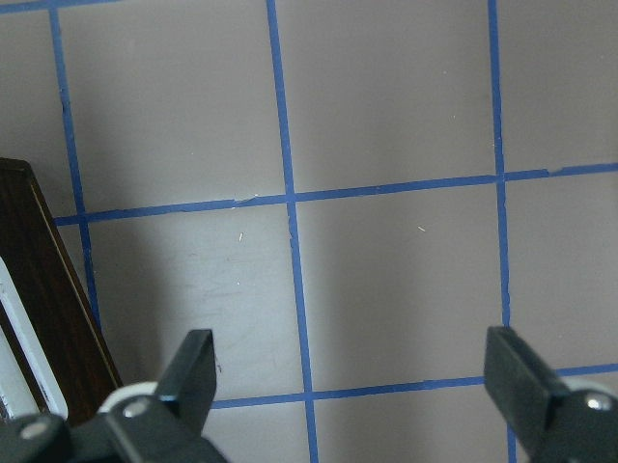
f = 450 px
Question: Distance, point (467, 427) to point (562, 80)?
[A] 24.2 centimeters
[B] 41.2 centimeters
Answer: [B]

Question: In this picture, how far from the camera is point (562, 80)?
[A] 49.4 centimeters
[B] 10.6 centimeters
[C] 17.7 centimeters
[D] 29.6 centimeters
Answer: [A]

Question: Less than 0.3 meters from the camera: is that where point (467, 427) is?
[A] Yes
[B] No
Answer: [B]

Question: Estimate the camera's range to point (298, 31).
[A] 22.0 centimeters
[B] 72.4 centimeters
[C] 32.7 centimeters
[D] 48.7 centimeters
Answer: [D]

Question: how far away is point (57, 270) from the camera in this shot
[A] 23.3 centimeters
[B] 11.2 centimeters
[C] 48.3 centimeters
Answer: [C]

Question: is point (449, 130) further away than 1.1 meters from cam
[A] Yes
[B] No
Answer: [B]

